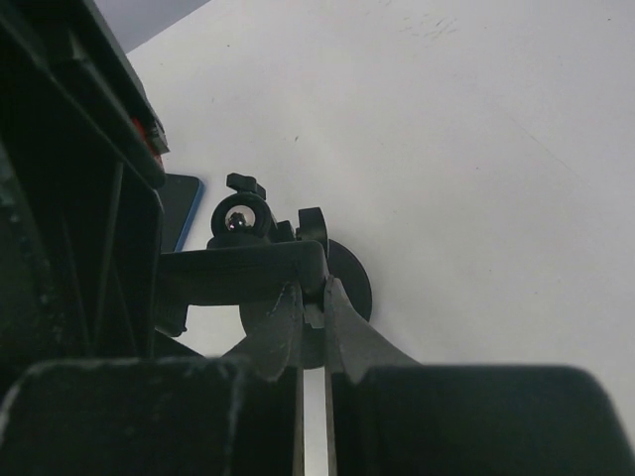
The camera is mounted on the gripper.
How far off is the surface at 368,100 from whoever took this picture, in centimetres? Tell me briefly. 40.4 cm.
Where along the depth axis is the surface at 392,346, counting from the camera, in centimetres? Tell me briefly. 8.5 cm or so.
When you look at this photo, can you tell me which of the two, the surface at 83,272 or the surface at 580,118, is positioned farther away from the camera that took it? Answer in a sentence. The surface at 580,118, it's more distant.
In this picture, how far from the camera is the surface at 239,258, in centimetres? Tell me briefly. Maybe 14.3 cm.
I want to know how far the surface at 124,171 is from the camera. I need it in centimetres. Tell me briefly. Roughly 10.8 cm from the viewpoint.
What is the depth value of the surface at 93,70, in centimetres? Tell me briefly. Somewhere near 8.2 cm.
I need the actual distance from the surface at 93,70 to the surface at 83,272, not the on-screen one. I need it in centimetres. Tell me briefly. Just about 4.3 cm.
